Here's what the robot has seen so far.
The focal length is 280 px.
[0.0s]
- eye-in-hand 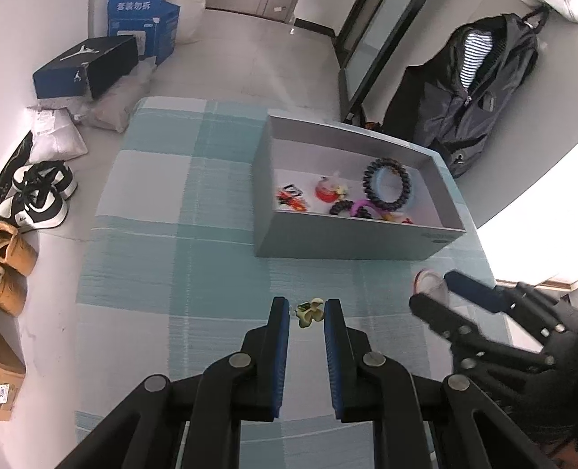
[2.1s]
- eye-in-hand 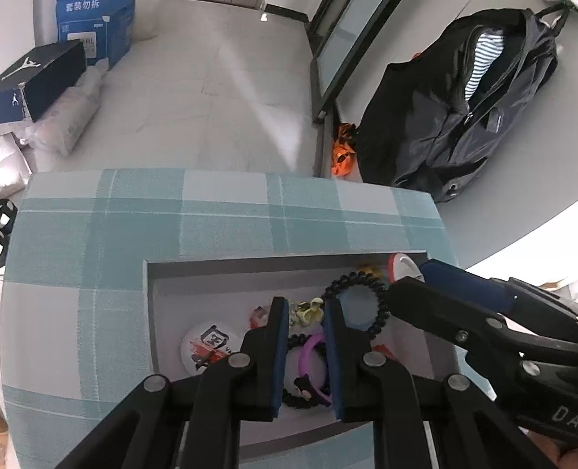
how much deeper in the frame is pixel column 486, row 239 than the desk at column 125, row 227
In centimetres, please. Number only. 22.0
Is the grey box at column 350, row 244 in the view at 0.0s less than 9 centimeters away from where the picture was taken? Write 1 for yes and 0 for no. 0
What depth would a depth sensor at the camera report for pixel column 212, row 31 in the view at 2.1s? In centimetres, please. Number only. 121.0
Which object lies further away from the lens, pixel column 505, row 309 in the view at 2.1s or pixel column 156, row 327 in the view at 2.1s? pixel column 156, row 327 in the view at 2.1s
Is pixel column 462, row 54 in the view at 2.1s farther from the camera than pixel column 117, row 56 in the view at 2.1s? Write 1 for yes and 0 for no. 0
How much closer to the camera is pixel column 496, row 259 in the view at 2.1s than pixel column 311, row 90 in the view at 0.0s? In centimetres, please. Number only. 85.1
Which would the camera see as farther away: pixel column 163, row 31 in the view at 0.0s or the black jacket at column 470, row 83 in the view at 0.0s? pixel column 163, row 31 in the view at 0.0s
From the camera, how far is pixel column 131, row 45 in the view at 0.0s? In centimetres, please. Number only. 70.0
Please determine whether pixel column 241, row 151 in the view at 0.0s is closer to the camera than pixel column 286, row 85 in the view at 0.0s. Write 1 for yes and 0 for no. 1
